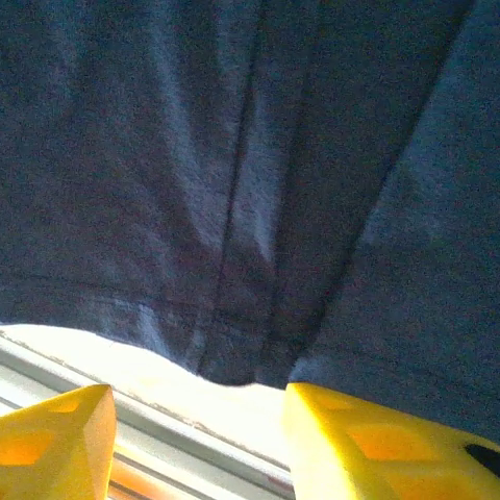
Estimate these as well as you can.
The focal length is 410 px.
| the navy cloth at (269,192) up/down from approach axis (gripper frame) | up: 4 cm |
| lateral gap from the gripper to the navy cloth at (269,192) | right: 2 cm |
| the navy cloth at (269,192) forward offset from the jaw tips along the gripper's axis | 4 cm |
